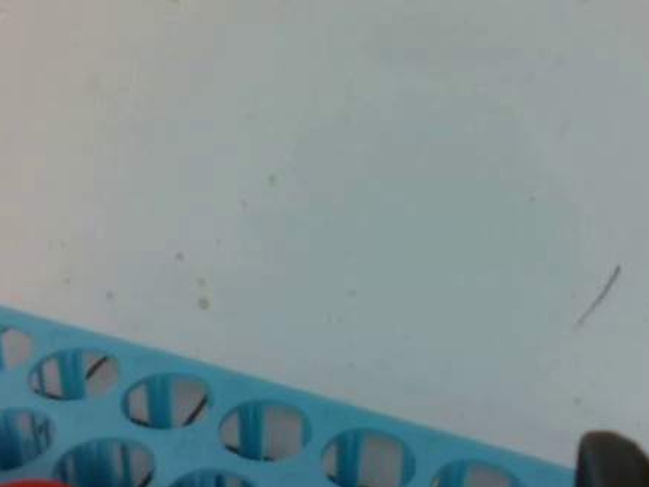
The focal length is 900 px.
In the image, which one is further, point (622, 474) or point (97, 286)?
point (97, 286)

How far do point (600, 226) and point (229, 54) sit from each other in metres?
0.117

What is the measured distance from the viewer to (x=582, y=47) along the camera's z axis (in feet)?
0.757

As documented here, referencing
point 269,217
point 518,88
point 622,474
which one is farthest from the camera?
point 269,217

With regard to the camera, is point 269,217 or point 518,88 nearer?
point 518,88

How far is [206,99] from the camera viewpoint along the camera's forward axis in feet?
0.892

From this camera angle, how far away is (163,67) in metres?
0.273

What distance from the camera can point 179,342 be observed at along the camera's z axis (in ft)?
1.037

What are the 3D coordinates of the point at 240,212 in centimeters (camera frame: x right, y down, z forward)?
(-2.6, -1.0, 28.4)

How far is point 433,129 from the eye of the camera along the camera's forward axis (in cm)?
25.3

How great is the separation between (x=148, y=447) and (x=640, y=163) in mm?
151

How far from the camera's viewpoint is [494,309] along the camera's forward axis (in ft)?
0.876

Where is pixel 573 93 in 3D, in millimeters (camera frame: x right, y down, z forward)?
(66, -40, 236)

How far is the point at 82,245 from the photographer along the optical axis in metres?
0.314

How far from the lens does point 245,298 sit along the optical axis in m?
0.298

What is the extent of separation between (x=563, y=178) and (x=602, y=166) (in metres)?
0.011

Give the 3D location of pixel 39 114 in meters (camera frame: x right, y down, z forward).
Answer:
(-0.091, -0.041, 0.296)

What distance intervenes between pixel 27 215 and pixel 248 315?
0.085 metres

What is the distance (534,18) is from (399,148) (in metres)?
0.052

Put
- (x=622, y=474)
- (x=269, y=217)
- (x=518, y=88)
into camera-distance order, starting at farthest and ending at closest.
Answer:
1. (x=269, y=217)
2. (x=518, y=88)
3. (x=622, y=474)

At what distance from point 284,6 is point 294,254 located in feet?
0.249

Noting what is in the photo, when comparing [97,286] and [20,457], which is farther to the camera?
[97,286]

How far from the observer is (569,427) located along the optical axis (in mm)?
274
